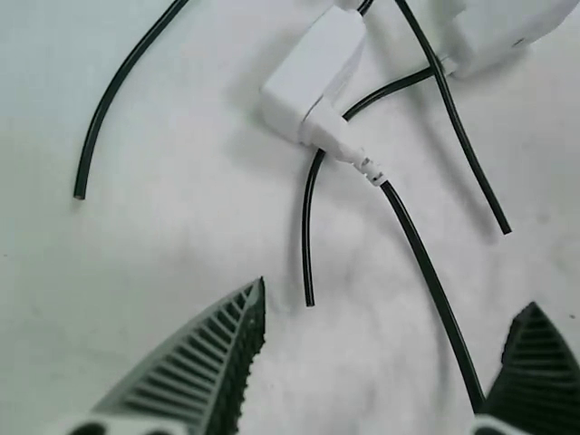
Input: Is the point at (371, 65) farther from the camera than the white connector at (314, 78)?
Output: Yes
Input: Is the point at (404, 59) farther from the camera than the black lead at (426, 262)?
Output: Yes
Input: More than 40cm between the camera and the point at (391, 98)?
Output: No
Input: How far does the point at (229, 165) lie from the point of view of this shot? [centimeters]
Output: 18.4
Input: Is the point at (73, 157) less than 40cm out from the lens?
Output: Yes
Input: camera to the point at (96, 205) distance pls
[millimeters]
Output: 180
